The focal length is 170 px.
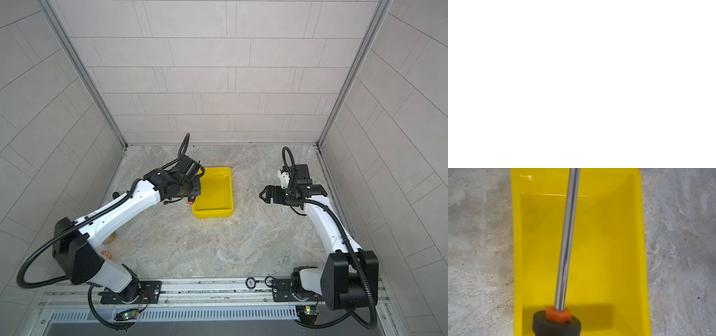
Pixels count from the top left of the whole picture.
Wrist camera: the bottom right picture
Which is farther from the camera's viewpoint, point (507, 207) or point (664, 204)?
point (664, 204)

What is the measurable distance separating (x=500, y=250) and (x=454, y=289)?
8.8cm

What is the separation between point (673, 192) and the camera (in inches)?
14.48

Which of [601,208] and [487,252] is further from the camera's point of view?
[601,208]

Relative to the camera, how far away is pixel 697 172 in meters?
0.39

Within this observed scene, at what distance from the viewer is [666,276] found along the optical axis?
34.5cm

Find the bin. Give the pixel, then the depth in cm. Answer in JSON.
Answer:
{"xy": [644, 257], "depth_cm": 25.3}

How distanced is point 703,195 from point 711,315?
0.22 m

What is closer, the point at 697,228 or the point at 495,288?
the point at 495,288

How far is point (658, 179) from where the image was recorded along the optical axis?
0.36m

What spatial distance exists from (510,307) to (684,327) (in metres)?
0.32

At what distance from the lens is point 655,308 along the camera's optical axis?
332 mm

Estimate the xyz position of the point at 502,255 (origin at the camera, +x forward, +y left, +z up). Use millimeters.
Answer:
(244, 127, -5)

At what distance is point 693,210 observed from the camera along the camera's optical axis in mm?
380

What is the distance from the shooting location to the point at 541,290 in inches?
10.17

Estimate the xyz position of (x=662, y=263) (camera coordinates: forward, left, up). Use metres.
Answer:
(0.344, -0.141, -0.021)

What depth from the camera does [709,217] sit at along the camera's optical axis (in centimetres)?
39.1

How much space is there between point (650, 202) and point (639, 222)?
11.2 centimetres
